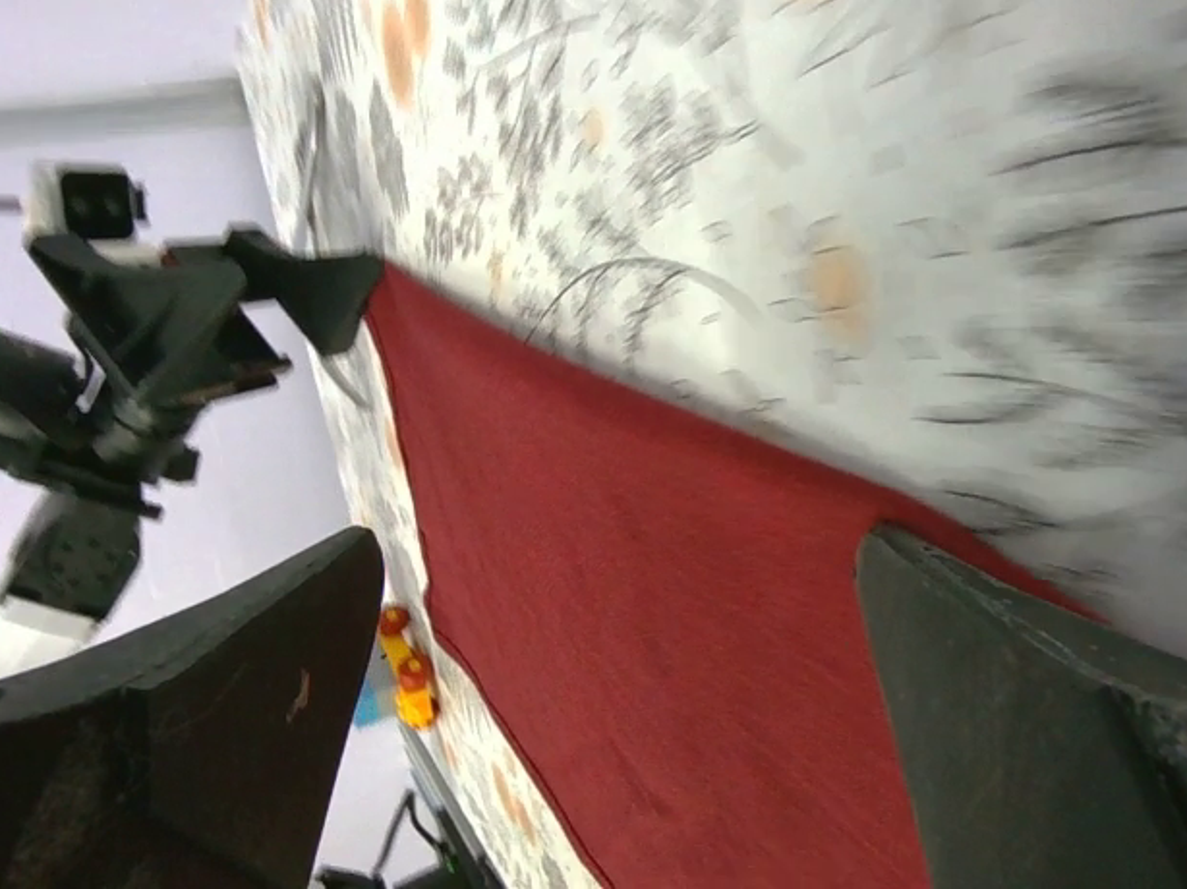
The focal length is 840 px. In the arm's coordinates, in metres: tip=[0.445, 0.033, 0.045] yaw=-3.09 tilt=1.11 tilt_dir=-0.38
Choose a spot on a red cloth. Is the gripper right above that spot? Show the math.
Red cloth: pixel (642, 542)
Where the gripper would land: (798, 479)
Gap right in the image ≈ -0.062 m
Gap up in the image ≈ -0.053 m
Image right, in the arm's axes = (cos(yaw), sin(yaw)) = (cos(-3.09), sin(-3.09)) = (-0.999, -0.052)
Image up, in the arm's axes = (-sin(yaw), cos(yaw)) = (0.052, -0.999)
Move = gap right × image right + gap up × image up = -0.062 × (-0.999, -0.052) + (-0.053) × (0.052, -0.999) = (0.059, 0.056) m
New position = tip + move = (0.445, 0.033) + (0.059, 0.056) = (0.504, 0.089) m
Distance to move = √(0.059² + 0.056²) = 0.081 m
Lined up (within 0.02 m)? 0.081 ≥ 0.02, so no
